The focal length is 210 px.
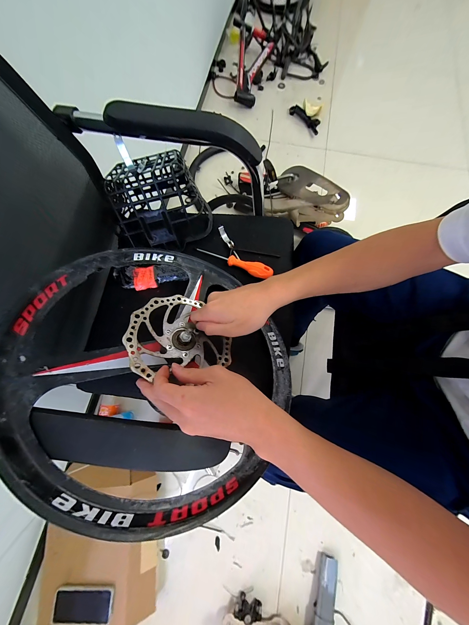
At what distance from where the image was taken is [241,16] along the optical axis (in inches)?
49.76

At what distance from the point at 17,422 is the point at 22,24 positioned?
1.971 meters

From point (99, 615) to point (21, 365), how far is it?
887 millimetres

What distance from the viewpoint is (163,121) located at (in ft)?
1.165

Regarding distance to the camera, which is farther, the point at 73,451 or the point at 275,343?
the point at 275,343

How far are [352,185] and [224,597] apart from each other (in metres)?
2.042

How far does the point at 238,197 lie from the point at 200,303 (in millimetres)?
828

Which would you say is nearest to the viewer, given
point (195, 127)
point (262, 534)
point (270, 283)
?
point (270, 283)

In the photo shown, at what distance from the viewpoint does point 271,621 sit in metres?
0.660

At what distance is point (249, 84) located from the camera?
1.227m

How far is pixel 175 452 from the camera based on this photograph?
23.2 centimetres

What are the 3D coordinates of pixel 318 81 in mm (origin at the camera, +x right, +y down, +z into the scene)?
(509, -1398, 1283)

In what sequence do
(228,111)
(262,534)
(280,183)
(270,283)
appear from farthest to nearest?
(228,111), (280,183), (262,534), (270,283)

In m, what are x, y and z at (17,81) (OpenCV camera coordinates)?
(-0.326, -0.347, 0.317)

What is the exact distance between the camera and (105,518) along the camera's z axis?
205 millimetres

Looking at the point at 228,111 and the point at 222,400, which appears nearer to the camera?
the point at 222,400

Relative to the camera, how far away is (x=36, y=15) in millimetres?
1040

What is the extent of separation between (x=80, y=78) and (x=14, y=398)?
2006 millimetres

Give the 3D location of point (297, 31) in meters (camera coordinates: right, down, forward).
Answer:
(0.392, -1.761, 1.325)

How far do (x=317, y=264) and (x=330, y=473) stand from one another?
0.236 metres

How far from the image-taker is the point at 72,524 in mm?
191

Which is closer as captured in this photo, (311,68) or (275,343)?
(275,343)

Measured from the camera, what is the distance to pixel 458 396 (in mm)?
337
